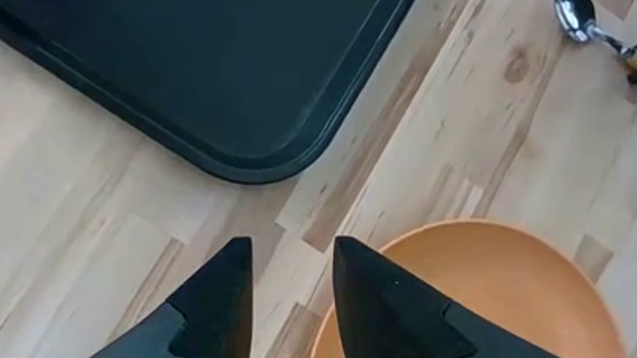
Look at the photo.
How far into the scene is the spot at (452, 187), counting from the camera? about 0.42 m
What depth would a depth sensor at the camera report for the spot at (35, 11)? about 0.33 m
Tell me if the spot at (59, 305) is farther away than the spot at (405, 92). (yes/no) no
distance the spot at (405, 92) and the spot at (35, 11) about 0.28 m
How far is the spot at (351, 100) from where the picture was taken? about 0.38 m
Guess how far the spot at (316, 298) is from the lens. about 0.37 m
